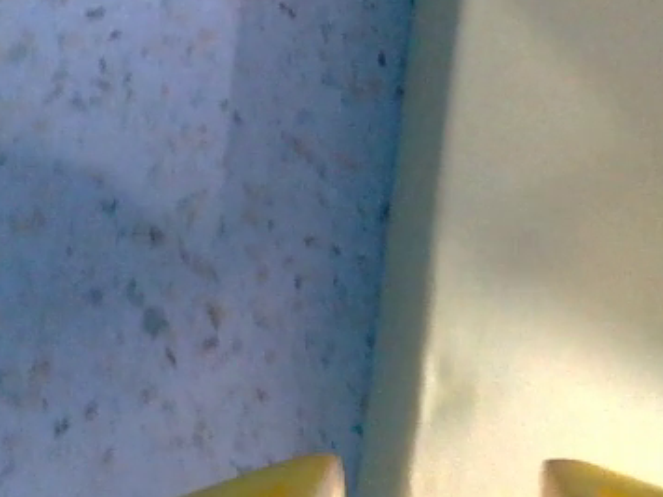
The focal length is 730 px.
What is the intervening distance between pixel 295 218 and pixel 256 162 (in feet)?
0.04

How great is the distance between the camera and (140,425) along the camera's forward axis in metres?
0.13

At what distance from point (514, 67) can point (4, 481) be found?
0.10 meters

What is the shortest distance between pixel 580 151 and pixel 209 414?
7.7cm

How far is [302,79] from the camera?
0.12 meters

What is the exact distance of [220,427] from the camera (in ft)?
0.43

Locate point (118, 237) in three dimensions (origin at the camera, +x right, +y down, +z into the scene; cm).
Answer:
(-3.4, -0.2, 12.1)

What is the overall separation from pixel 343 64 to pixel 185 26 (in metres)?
0.03

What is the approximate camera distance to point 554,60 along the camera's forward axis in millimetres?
100

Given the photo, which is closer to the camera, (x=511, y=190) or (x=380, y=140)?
(x=511, y=190)

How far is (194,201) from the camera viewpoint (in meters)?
0.12

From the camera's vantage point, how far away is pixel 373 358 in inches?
5.19

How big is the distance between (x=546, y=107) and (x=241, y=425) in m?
0.08

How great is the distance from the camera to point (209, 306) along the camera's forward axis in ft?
0.41

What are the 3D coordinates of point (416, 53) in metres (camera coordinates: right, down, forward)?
(0.014, -0.033, 0.122)

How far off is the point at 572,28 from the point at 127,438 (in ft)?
0.32

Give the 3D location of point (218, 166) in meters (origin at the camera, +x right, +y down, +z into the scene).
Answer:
(-0.018, -0.013, 0.122)

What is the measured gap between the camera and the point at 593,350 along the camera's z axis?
0.346 ft

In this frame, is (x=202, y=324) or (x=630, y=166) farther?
(x=202, y=324)

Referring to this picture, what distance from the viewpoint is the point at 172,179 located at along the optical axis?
4.75 inches
